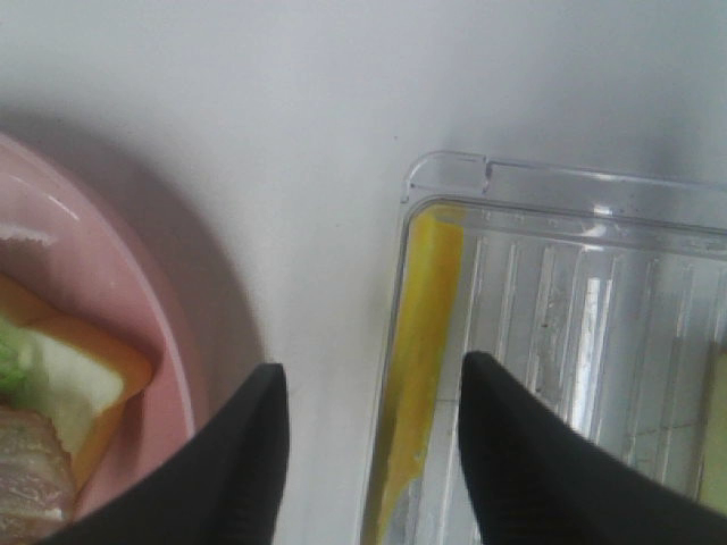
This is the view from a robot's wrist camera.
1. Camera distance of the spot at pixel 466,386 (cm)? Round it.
11 centimetres
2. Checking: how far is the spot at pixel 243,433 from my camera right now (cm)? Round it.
9 centimetres
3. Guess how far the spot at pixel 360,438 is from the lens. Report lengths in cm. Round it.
19 centimetres
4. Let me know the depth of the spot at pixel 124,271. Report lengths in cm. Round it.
18 centimetres
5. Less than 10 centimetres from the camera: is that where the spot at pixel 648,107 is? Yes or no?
no
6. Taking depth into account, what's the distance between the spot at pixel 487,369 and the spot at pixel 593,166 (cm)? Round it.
10 centimetres
